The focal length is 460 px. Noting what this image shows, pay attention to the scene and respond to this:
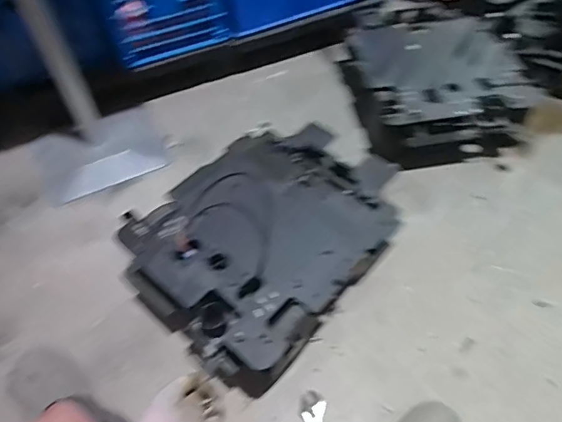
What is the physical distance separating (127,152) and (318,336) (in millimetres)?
735

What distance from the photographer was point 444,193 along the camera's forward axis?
117.6cm

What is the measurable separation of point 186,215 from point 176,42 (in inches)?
25.06

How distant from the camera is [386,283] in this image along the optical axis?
1030 mm

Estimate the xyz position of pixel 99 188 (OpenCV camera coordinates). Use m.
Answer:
(-0.488, -0.060, 1.229)

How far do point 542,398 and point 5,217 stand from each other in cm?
127.6

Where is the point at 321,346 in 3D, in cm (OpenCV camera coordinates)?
(8.6, 28.4, 96.0)

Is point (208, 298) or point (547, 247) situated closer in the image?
point (208, 298)

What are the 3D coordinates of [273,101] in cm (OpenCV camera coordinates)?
(-2.5, -35.7, 149.0)

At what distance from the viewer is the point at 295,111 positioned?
59.22 inches

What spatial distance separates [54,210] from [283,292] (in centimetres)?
68.7

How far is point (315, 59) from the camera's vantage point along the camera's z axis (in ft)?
5.093

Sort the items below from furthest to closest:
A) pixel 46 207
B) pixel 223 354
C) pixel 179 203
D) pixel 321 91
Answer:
pixel 321 91, pixel 46 207, pixel 179 203, pixel 223 354

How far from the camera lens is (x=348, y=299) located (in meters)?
1.024

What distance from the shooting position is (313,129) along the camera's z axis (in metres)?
1.135

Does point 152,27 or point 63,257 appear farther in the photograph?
point 152,27

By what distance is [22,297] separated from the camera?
1036mm

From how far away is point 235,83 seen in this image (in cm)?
144.6

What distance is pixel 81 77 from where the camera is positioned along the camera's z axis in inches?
49.85

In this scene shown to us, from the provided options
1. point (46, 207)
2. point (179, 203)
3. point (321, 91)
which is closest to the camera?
point (179, 203)

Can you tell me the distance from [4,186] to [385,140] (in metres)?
0.983

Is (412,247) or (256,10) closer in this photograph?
(412,247)

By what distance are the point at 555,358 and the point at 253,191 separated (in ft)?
2.314
